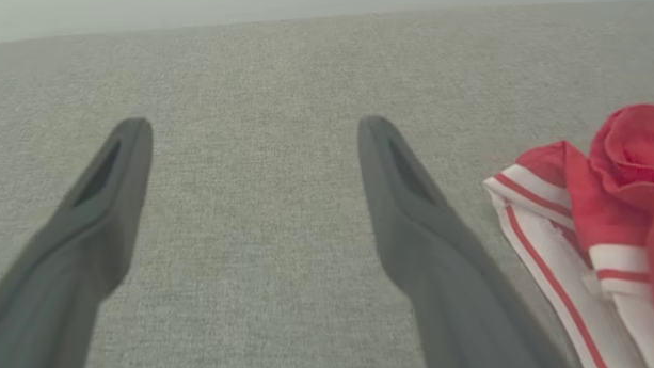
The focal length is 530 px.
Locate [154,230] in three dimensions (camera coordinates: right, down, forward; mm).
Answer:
(-83, 23, 252)

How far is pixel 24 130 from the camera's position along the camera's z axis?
1.036ft

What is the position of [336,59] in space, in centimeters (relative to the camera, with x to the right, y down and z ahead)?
(0.8, -9.2, 37.8)

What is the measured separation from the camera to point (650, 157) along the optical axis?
217 mm

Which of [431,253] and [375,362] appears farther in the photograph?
[375,362]

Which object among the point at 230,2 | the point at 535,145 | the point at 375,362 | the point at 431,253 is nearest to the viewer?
the point at 431,253

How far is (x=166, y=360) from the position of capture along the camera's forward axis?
0.208 meters

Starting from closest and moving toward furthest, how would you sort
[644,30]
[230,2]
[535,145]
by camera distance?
1. [535,145]
2. [644,30]
3. [230,2]

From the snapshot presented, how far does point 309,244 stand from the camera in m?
0.247

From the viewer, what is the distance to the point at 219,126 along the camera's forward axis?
31.2 cm

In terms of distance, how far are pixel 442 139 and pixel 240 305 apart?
0.146m

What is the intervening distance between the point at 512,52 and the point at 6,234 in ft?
1.116

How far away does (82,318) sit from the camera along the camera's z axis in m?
0.076

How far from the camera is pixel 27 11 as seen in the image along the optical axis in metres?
0.619

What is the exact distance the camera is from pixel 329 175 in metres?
0.279

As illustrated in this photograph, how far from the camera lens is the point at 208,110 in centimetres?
32.8

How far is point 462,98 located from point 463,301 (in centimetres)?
27.5

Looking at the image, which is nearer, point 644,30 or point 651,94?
point 651,94

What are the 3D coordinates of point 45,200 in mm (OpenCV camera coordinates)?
(-149, 9, 268)

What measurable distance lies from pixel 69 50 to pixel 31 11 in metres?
0.285

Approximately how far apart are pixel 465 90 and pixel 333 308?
180mm

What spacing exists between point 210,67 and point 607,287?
11.08 inches

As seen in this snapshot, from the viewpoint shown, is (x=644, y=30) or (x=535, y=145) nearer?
(x=535, y=145)
